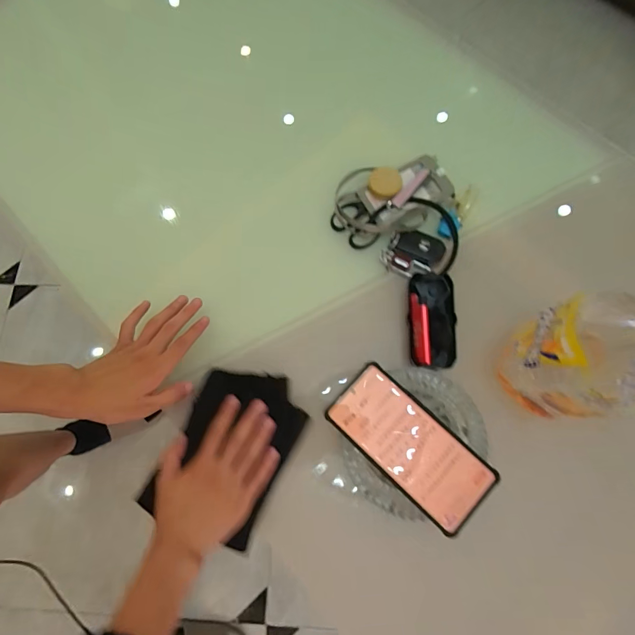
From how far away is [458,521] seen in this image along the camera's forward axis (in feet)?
1.159

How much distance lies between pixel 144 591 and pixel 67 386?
0.622 ft

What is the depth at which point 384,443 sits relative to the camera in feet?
1.230

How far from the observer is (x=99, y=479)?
0.872m

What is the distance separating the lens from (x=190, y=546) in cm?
35.1

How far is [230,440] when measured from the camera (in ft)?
1.312

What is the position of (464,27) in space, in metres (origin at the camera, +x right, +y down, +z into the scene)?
(0.424, -0.838, 1.083)

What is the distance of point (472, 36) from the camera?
1051 mm

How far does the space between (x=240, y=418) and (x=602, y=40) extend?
1430mm

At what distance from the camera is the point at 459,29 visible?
1.096 m

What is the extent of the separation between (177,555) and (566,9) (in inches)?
63.12

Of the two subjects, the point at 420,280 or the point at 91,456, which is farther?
the point at 91,456

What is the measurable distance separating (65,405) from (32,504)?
0.718 metres

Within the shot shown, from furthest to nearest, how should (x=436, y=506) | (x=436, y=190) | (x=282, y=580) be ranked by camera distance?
(x=282, y=580) > (x=436, y=190) > (x=436, y=506)

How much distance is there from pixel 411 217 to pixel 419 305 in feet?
0.392

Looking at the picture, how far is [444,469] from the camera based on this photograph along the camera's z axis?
0.366m

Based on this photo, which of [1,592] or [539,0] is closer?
[1,592]

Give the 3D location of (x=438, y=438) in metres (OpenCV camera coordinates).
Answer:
(0.120, 0.120, 0.373)

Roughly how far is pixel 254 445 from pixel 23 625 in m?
0.830

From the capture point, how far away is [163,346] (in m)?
0.409

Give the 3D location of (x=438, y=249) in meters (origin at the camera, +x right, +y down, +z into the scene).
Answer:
(0.149, -0.084, 0.462)

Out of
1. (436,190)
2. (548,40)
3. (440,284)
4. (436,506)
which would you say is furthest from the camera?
(548,40)

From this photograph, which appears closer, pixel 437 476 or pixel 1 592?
pixel 437 476
